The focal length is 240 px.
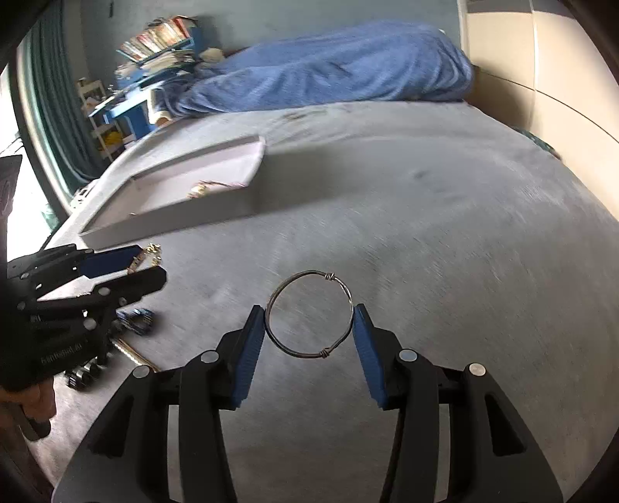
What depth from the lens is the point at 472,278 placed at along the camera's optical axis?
0.154 metres

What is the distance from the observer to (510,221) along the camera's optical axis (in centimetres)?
18.9

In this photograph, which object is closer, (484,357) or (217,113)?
(484,357)

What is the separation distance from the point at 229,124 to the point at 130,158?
0.341m

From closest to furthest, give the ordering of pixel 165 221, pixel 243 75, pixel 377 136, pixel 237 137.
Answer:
pixel 165 221
pixel 377 136
pixel 237 137
pixel 243 75

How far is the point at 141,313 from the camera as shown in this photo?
167 millimetres

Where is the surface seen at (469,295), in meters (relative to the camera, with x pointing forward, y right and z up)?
(0.144, 0.120, -0.031)

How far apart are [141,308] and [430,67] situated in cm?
98.0

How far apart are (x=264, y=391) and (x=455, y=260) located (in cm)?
17.2

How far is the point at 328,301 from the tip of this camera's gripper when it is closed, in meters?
0.036

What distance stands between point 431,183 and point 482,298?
0.164 m

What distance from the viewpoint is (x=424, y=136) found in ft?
1.240

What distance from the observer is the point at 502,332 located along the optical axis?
117 millimetres

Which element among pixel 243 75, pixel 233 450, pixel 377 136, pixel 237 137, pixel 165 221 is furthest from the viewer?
pixel 243 75

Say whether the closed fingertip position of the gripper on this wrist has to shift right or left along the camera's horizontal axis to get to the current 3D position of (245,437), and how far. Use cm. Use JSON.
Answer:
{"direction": "left", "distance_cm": 3.5}

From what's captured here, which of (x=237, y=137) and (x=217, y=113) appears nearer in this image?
(x=237, y=137)

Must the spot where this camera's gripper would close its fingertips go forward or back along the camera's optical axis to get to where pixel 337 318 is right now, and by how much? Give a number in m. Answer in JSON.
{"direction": "forward", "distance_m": 0.023}

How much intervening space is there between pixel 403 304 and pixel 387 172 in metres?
0.193

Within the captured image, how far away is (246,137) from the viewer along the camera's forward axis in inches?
14.02

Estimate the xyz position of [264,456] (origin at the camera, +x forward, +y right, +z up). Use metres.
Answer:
(0.091, -0.023, -0.108)

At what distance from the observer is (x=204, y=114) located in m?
0.831

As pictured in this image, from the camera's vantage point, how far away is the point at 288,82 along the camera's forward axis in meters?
0.733

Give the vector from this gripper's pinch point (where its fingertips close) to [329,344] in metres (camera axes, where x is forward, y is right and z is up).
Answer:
(0.010, 0.013, -0.019)

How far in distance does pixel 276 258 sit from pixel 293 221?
0.050 metres

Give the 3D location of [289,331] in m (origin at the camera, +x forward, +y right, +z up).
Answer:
(0.149, -0.011, -0.050)

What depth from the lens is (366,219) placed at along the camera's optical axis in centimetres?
21.9

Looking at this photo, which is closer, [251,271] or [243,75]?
[251,271]
